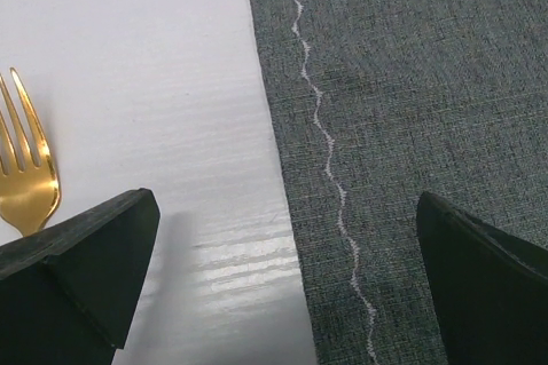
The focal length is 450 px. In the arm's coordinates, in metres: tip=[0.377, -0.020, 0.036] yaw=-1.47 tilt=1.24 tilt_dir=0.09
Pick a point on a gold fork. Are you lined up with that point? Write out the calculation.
Gold fork: at (24, 174)
Where the gripper would land, going straight down: (285, 214)
Gap right in the picture ≈ -0.101 m
Gap up in the picture ≈ 0.013 m
Picture right, in the arm's axes = (cos(yaw), sin(yaw)) = (cos(-1.47), sin(-1.47)) = (0.101, -0.995)
Picture up, in the arm's axes = (-sin(yaw), cos(yaw)) = (0.995, 0.101)
Move = gap right × picture right + gap up × picture up = -0.101 × (0.101, -0.995) + 0.013 × (0.995, 0.101) = (0.003, 0.102) m
Goal = tip + move = (0.377, -0.020) + (0.003, 0.102) = (0.380, 0.082) m
Distance to move = √(0.003² + 0.102²) = 0.102 m
Lined up (within 0.02 m)? 0.102 ≥ 0.02, so no
